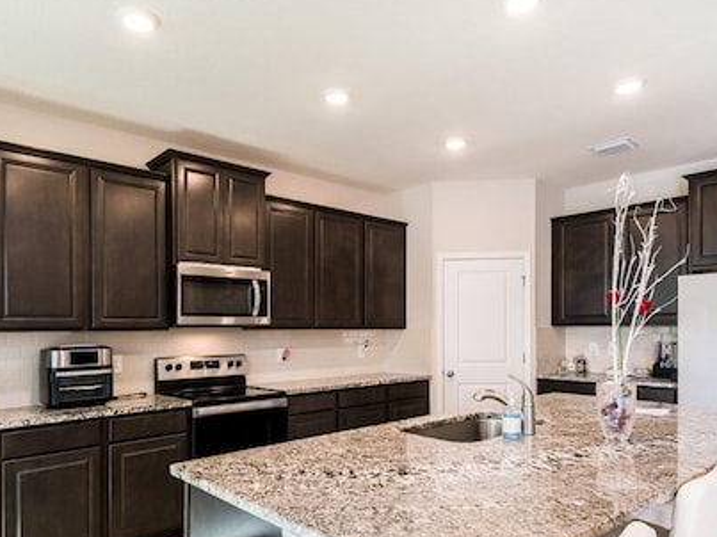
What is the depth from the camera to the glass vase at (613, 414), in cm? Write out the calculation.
Edges: (615, 380), (615, 441)
Real span across the view ≈ 25.0 cm
Span in pixels = 441 − 380 = 61 px
Focal length ≈ 530 px
Depth = focal length × real span / span in pixels = 530 × 25.0 / 61 = 217.2 cm
